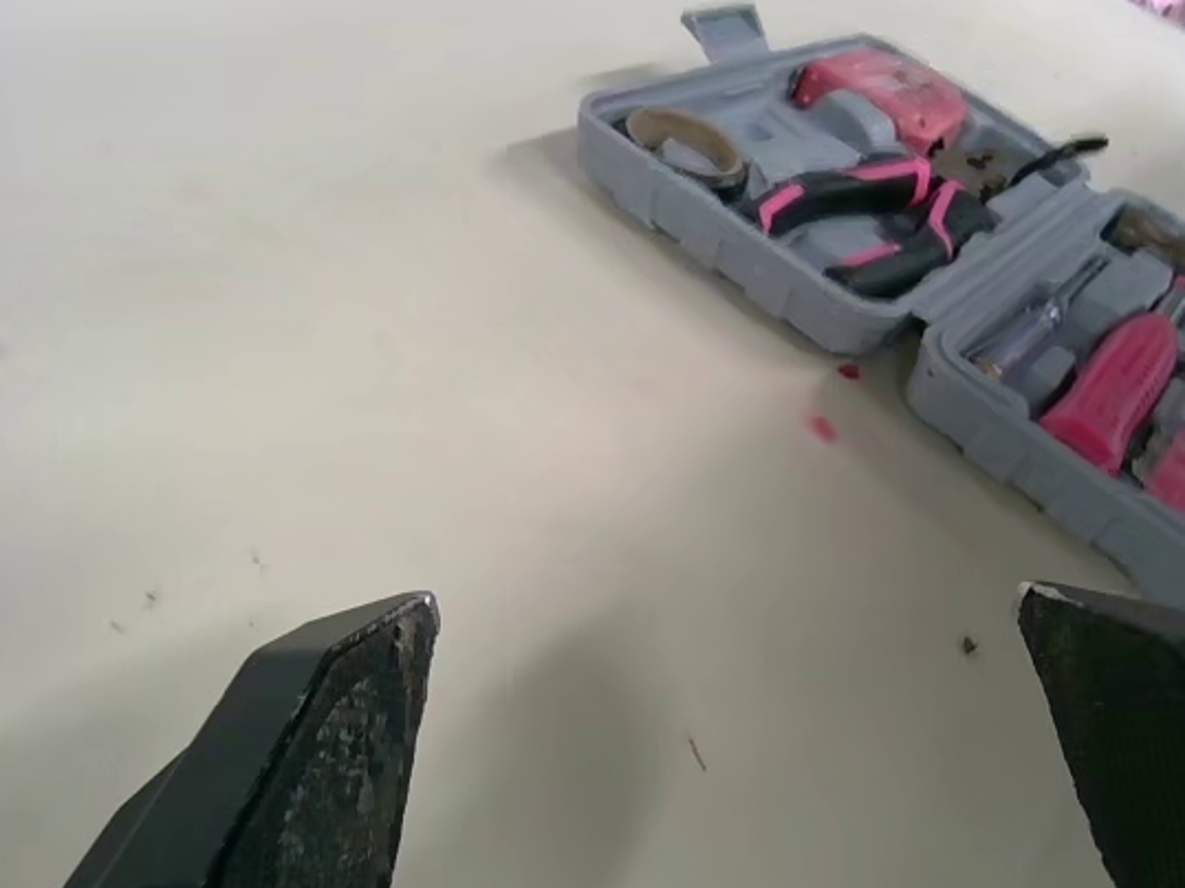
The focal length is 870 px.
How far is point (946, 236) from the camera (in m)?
0.26
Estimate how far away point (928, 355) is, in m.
0.22
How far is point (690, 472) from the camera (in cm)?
21.0
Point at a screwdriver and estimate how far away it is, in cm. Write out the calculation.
Location: (1111, 402)
Edge pixels: (1103, 343), (1162, 385)
Apparent size = √((1162 - 1103)² + (385 - 343)²) = 72 px
Real size ≈ 2.0 cm
Distance = focal length × real size / apparent size = 870 × 2.0 / 72 = 24.2 cm
